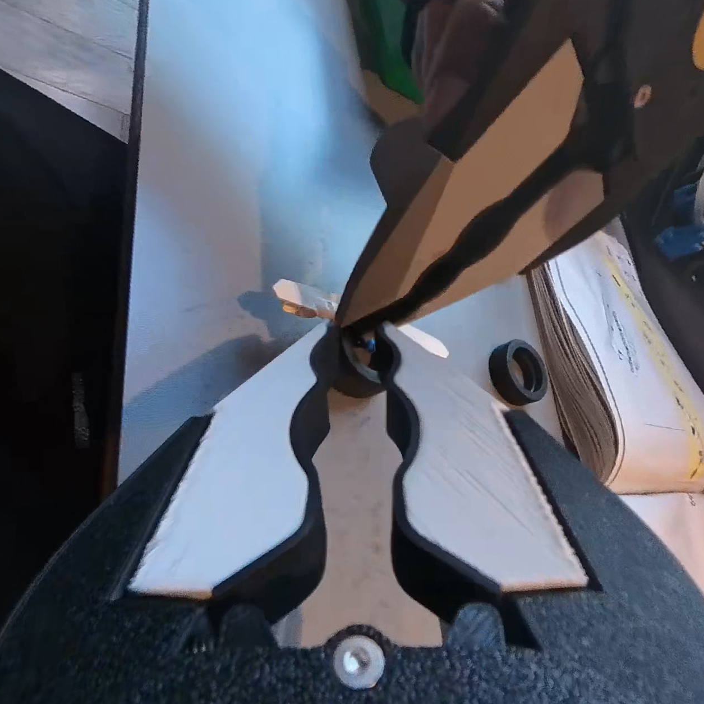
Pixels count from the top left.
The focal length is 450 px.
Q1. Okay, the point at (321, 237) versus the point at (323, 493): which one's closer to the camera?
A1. the point at (323, 493)

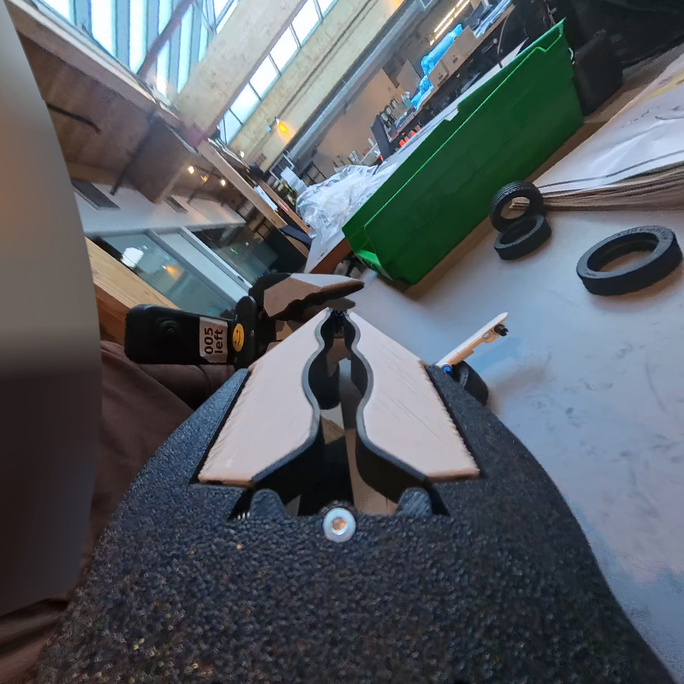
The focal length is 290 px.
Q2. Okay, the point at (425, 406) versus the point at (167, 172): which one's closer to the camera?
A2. the point at (425, 406)

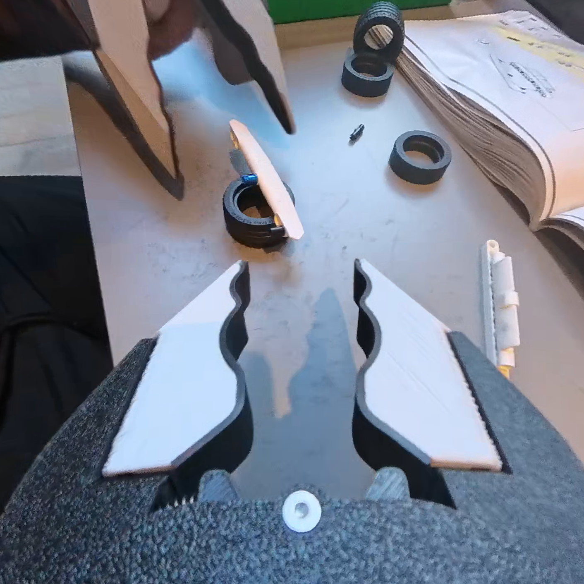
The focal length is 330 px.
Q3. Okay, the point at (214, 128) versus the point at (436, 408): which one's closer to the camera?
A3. the point at (436, 408)

